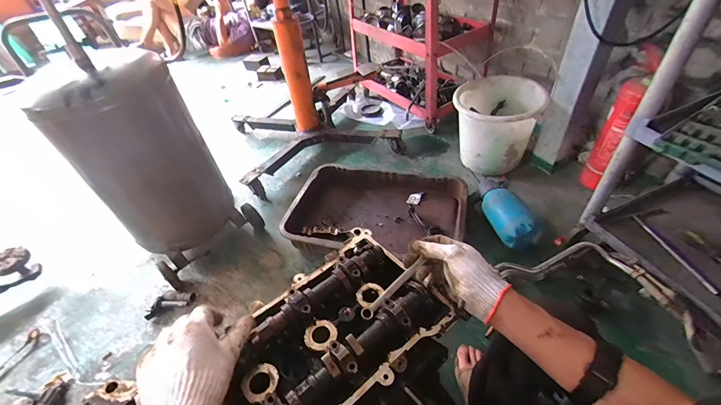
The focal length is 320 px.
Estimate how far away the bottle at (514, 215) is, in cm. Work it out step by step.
Endpoints: (480, 182), (532, 246)
Physical size: about 30.7 cm
Size in the image = sqrt((532 - 480)^2 + (246 - 182)^2) = 82 px
Depth = focal length * physical size / size in the image = 320 * 30.7 / 82 = 119.8 cm
